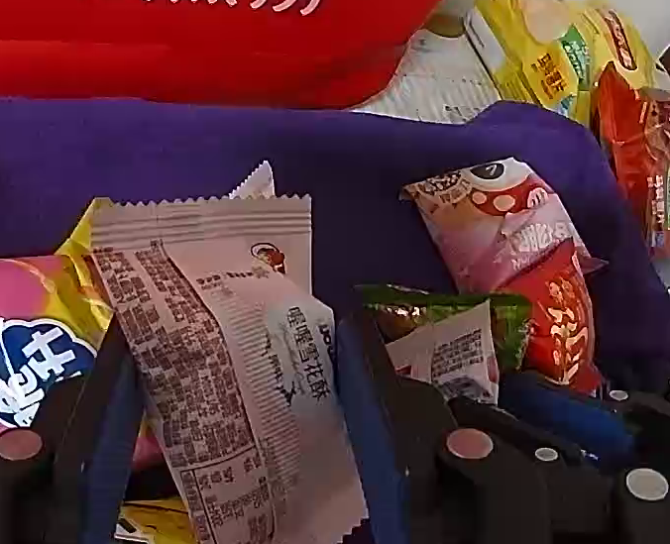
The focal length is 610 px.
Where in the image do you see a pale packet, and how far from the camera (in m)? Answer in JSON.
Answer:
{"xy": [233, 379], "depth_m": 0.108}

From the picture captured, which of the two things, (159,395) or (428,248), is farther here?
(428,248)

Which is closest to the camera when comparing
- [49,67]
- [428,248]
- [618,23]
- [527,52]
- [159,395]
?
[159,395]

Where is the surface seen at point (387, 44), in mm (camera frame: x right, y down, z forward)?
(26, -105, 272)

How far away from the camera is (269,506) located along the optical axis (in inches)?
4.32

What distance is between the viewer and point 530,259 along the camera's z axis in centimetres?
25.3

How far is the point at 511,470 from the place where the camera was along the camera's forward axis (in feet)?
0.263

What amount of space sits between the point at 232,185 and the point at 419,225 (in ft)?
0.317

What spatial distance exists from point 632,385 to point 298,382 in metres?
0.246

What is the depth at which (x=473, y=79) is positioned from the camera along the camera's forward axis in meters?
0.387

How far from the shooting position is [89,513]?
0.072m

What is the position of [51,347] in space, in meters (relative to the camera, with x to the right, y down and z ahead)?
(-0.076, 0.023, 0.153)

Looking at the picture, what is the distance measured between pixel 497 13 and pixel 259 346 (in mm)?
336

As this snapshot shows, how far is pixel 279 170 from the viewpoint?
26.6cm

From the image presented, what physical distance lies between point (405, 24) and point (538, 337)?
0.149 m

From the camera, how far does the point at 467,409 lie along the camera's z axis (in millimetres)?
196

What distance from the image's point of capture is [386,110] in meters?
0.343

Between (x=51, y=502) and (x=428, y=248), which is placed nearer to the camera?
(x=51, y=502)

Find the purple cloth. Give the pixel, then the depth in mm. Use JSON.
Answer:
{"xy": [74, 161], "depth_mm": 222}
